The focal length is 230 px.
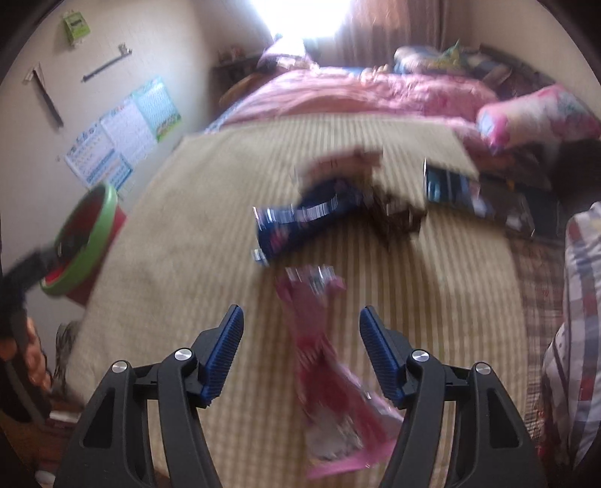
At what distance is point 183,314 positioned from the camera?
190 mm

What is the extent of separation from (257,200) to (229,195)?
0.043m

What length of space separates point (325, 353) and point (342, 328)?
0.026 m

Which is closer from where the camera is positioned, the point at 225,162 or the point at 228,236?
the point at 228,236

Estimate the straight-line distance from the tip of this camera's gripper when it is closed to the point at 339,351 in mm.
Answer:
49

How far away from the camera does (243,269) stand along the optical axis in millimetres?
206

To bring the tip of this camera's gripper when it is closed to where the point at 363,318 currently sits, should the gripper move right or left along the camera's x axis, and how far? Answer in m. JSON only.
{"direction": "right", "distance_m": 0.029}

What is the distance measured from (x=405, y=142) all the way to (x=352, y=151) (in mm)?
122

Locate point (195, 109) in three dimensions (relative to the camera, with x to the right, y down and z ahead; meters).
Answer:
(-1.127, -1.541, 1.945)

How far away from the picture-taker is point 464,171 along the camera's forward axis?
0.759 ft

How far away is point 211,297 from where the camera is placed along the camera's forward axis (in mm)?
196

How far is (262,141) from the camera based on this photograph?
329 millimetres

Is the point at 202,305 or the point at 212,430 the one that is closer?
the point at 212,430

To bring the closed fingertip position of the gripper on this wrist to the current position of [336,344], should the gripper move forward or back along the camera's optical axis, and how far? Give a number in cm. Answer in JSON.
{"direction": "forward", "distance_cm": 2.8}

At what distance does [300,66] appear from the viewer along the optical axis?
1326 millimetres

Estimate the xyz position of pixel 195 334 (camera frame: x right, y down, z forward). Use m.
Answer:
(-0.091, 0.071, 0.178)

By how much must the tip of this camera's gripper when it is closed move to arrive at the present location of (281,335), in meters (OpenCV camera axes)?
(-0.016, 0.026, 0.038)

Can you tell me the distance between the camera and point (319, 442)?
0.112 m

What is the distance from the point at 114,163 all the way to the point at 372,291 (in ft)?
6.444

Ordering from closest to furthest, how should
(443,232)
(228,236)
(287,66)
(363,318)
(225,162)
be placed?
(363,318)
(443,232)
(228,236)
(225,162)
(287,66)

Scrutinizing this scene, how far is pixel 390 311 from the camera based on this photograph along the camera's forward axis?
0.162 m

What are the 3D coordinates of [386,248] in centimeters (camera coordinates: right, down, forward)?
(7.5, -0.4, 19.2)

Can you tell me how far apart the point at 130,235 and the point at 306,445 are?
336 mm

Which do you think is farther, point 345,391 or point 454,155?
point 454,155

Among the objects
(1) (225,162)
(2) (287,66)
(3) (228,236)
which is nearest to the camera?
(3) (228,236)

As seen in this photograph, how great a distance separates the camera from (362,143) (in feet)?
0.937

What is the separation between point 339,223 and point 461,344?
6.01 inches
